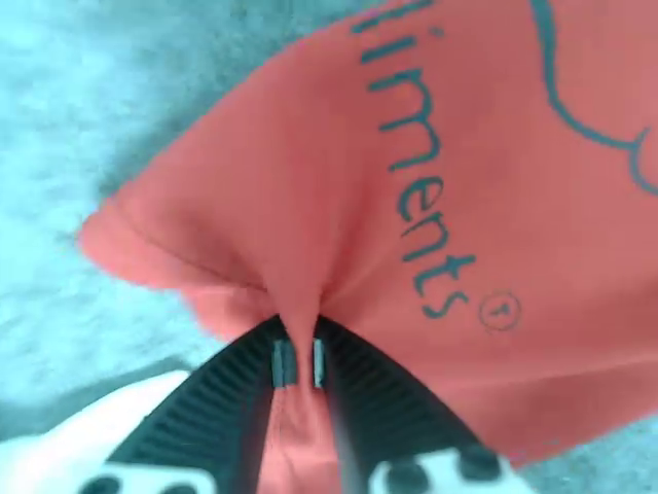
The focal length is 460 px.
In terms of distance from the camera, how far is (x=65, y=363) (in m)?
0.142

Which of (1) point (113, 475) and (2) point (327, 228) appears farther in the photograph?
(2) point (327, 228)

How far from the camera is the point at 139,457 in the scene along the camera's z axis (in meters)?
0.077

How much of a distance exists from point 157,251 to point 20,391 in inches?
2.91

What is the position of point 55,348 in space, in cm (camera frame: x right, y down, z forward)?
(-8.1, 3.0, 13.9)

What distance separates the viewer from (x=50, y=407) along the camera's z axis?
14.9 centimetres

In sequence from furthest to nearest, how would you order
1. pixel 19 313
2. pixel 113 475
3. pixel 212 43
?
pixel 19 313 → pixel 212 43 → pixel 113 475

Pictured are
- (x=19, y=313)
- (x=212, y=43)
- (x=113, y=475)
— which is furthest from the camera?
(x=19, y=313)

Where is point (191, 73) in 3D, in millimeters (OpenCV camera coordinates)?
(-31, -40, 106)

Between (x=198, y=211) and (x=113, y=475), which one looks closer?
(x=113, y=475)

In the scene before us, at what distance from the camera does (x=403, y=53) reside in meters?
0.102

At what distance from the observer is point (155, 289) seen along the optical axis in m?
0.129

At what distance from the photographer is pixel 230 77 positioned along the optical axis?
0.350ft

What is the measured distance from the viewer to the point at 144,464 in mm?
76

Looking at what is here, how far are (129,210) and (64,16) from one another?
0.143 ft

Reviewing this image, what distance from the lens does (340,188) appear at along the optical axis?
116 millimetres

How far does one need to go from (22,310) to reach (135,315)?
0.031m

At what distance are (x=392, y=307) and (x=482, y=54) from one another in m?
0.068

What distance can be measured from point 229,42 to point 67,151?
4.8 centimetres

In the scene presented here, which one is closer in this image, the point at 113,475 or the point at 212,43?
the point at 113,475

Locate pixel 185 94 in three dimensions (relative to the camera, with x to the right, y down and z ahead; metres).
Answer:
(-0.033, -0.036, 0.108)

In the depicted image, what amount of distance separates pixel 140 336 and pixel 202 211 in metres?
0.050

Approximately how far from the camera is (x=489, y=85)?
10.7 cm
